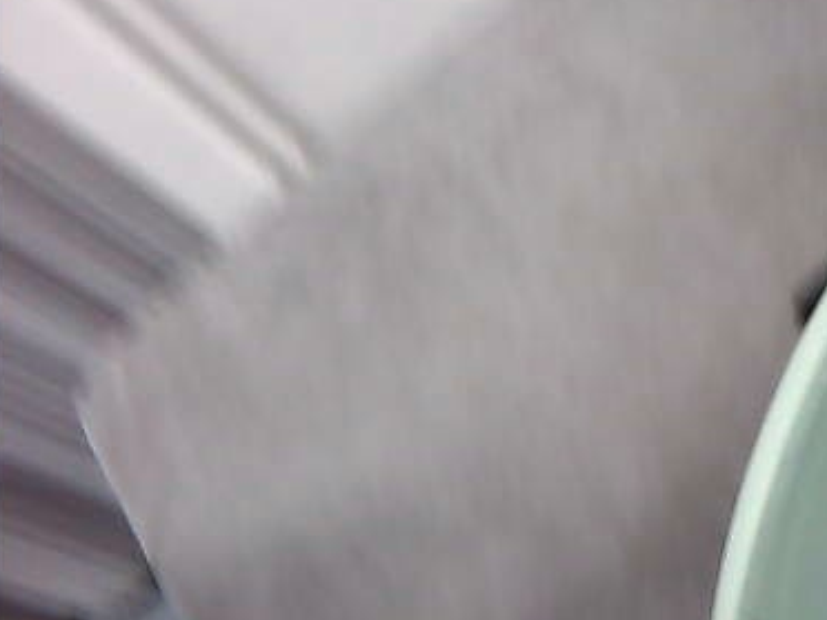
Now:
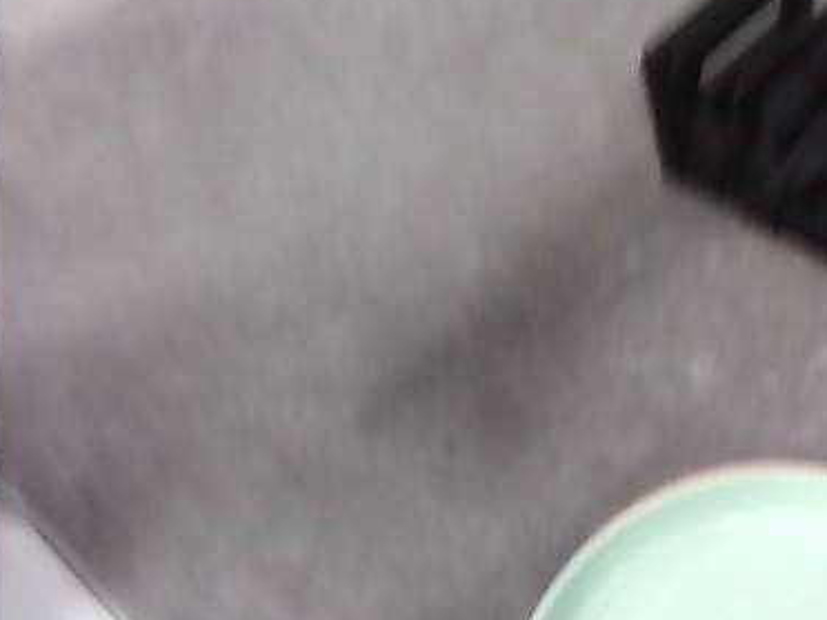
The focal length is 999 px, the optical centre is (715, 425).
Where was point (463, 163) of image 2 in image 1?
[626, 348]
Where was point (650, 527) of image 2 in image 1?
out of view
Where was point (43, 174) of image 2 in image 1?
[258, 341]
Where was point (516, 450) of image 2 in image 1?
out of view
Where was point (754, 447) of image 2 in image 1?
out of view
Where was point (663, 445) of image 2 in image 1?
out of view
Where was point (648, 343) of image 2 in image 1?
hidden
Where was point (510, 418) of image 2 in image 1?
out of view
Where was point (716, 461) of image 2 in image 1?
out of view
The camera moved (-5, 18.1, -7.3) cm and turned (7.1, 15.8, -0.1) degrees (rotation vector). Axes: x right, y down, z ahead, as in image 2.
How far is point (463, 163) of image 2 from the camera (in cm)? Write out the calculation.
In image 1: (626, 348)
Lens distortion: small
Without the rotation = (626, 348) rotated by (-7.1, -15.8, 0.1) degrees = (334, 471)
Shift in y = 471 - 163 = 308 px
Pixels from centre = 471 - 425 = 46 px
Depth = (focal length × move down - pixels from centre × move ahead) / shift = (999 × 18.1 - 46 × (-7.3)) / 308 = (18081.9 - (-335.8)) / 308 = 18417.7 / 308 = 59.8 cm
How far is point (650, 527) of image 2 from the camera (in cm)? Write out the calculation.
In image 1: out of view, so can't triangulate
Depth ≈ 42.2 cm
